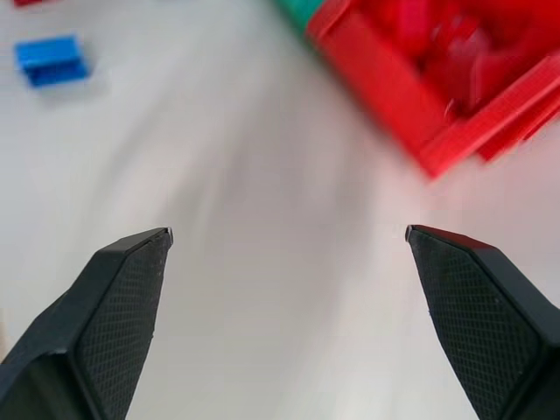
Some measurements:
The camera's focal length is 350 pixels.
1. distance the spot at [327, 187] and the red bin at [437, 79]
8.2 cm
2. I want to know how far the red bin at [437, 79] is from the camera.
18.4 cm
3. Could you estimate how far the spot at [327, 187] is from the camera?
19.0 cm
